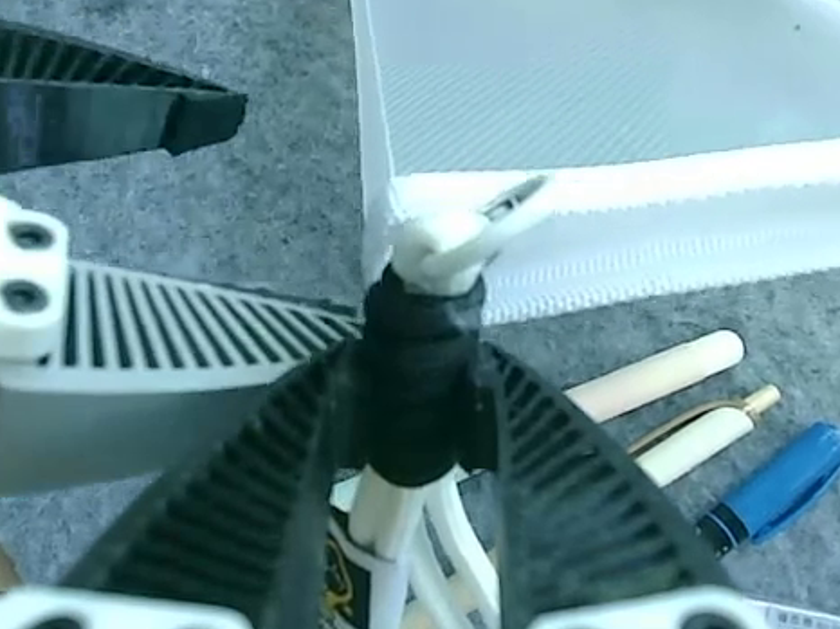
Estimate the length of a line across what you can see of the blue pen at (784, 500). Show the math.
Physical size ≈ 1.7 cm
Edge pixels: (759, 470), (799, 517)
Size in pixels = sqrt((799 - 759)^2 + (517 - 470)^2) = 62 px
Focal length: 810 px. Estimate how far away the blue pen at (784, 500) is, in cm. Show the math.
Distance = focal length * physical size / size in pixels = 810 * 1.7 / 62 = 22.2 cm
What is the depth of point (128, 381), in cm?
9.5
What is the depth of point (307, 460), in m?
0.097
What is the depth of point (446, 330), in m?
0.111
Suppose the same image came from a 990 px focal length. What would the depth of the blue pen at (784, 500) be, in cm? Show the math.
Distance = focal length * physical size / size in pixels = 990 * 1.7 / 62 = 27.1 cm
